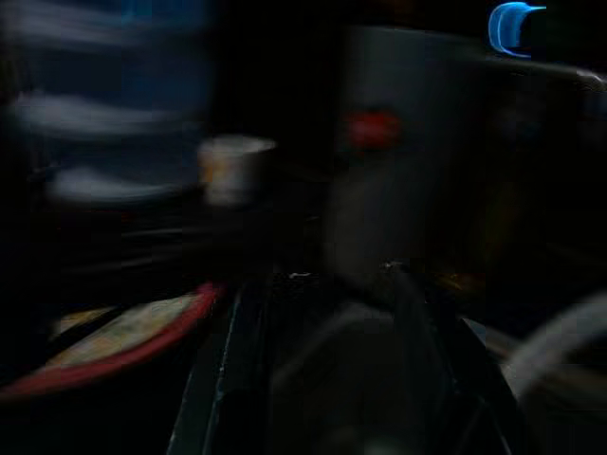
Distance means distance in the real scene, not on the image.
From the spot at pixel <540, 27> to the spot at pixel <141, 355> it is 398 mm.
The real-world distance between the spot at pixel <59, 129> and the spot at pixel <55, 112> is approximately 20 mm.
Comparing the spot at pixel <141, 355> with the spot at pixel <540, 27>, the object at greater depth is the spot at pixel <540, 27>.
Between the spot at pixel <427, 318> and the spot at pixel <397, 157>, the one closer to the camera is the spot at pixel <427, 318>.
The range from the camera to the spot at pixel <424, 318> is 82 mm.
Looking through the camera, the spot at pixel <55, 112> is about 463 mm away.
